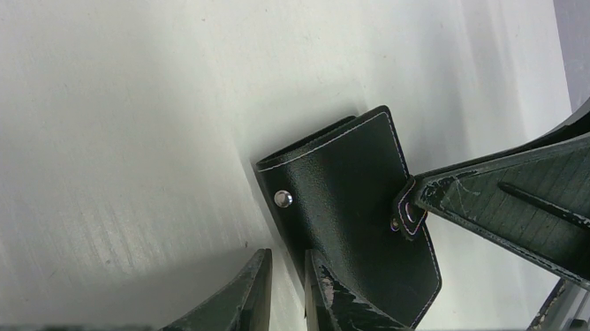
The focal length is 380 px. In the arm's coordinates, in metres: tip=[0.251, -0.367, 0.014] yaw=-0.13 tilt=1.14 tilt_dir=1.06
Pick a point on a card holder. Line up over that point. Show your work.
Card holder: pixel (333, 179)
Where the gripper would land: (272, 257)
Error right in the image ≈ 0.022 m
Error up in the image ≈ 0.033 m
Image right, in the arm's axes = (cos(yaw), sin(yaw)) = (cos(-0.13), sin(-0.13)) = (0.992, -0.130)
Image up, in the arm's axes = (-sin(yaw), cos(yaw)) = (0.130, 0.992)
Move = error right × image right + error up × image up = 0.022 × (0.992, -0.130) + 0.033 × (0.130, 0.992) = (0.026, 0.030) m
New position = tip + move = (0.251, -0.367) + (0.026, 0.030) = (0.277, -0.337) m
Distance to move = √(0.026² + 0.030²) = 0.040 m
Lined up before moving (within 0.02 m)? 0.040 ≥ 0.02, so no
